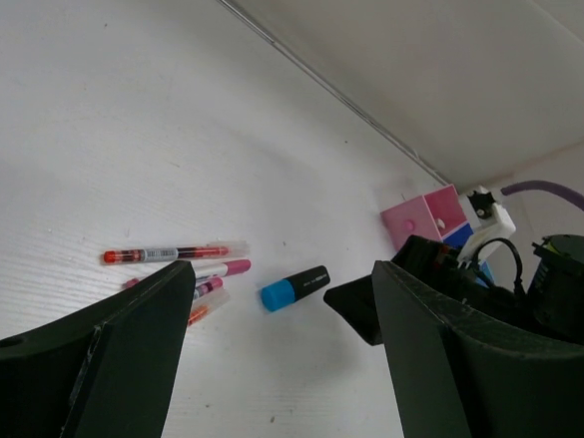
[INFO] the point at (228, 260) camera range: 14.8 in
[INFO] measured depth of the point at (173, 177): 14.3 in
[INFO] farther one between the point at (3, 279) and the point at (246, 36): the point at (246, 36)
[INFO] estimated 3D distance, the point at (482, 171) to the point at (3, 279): 36.6 in
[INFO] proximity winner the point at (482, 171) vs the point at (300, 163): the point at (300, 163)
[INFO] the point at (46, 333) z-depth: 3.1 in
